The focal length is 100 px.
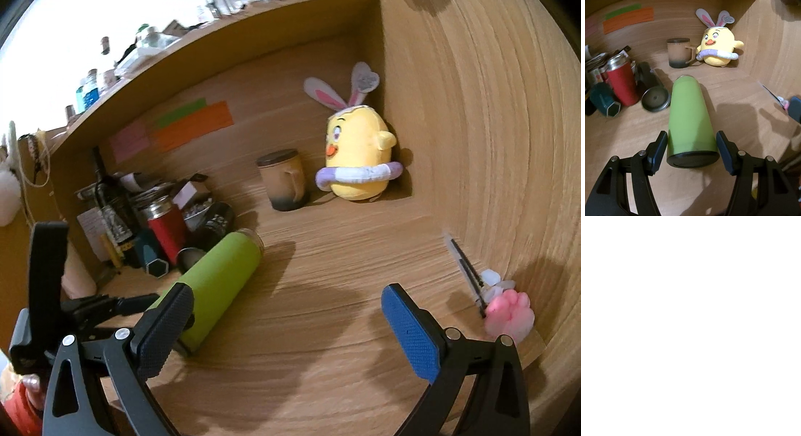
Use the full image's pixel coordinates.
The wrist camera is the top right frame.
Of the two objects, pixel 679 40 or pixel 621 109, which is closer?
pixel 621 109

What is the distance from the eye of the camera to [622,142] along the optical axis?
157 mm

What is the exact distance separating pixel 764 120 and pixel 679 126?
20.5 cm

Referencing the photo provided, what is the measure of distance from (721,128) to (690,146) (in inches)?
4.32

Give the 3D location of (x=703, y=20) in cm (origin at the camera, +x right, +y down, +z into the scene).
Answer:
(4.9, -38.4, 32.2)

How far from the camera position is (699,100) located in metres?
0.156

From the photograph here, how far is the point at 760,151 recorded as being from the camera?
0.149 metres

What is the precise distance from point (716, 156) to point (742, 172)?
0.153 feet

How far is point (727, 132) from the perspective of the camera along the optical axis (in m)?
0.183

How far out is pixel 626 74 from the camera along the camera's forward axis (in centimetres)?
17.9

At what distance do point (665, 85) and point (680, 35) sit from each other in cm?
25.8

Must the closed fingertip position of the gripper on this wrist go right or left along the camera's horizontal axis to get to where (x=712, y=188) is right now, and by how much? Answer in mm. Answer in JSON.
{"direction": "right", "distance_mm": 30}

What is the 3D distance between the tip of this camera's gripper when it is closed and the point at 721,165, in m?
0.073

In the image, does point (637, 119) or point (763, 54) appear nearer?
point (637, 119)

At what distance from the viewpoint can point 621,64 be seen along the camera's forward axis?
16.0 cm

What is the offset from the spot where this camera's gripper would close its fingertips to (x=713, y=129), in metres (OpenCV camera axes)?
(0.040, 0.006, 0.057)

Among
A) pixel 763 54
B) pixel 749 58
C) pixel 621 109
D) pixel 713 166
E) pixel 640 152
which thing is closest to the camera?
pixel 640 152

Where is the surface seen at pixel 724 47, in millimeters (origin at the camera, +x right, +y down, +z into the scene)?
(116, -225, 316)

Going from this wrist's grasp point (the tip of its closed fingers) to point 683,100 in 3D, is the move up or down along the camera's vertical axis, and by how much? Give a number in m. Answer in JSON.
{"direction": "up", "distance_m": 0.045}

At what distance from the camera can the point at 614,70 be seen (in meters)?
0.153

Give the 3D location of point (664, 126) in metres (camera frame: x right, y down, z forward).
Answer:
(-0.056, 0.037, 0.191)

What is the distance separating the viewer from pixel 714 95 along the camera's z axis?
263mm

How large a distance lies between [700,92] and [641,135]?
142 millimetres

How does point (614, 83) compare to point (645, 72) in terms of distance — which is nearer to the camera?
point (614, 83)

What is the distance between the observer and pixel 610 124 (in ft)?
0.602

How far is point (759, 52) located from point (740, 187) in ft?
1.346

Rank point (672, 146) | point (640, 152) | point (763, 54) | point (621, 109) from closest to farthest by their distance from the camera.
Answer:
1. point (640, 152)
2. point (672, 146)
3. point (621, 109)
4. point (763, 54)
